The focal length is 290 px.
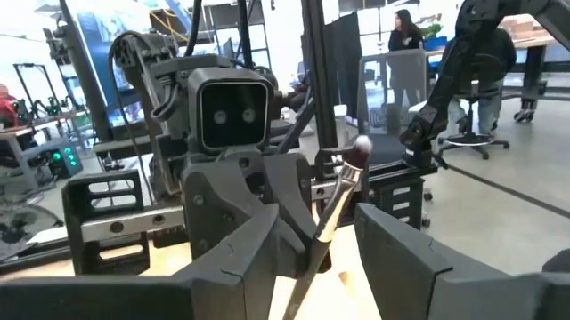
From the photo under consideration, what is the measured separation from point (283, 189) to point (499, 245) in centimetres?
196.8

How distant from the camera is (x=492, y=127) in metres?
3.22

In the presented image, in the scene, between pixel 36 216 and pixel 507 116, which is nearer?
pixel 36 216

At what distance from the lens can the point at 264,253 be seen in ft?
0.25

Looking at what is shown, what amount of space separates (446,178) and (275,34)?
285.0cm

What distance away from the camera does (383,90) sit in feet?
7.25

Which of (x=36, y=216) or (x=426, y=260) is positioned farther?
(x=36, y=216)

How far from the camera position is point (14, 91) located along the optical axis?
4.05 metres

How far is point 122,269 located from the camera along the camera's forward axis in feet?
0.54

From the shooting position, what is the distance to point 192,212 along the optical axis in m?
0.15

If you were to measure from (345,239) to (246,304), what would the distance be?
491 millimetres

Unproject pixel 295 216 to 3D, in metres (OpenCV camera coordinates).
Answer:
(0.004, 0.027, 0.144)

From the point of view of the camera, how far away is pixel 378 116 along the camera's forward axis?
2.27 meters

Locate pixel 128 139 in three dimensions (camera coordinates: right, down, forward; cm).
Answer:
(-56.9, -8.6, 102.9)

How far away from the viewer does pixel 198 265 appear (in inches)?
2.47

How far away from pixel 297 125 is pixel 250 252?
0.57 meters

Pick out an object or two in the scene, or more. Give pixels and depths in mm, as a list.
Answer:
- thin makeup brush [343,188]: 119 mm

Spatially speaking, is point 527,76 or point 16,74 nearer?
point 527,76
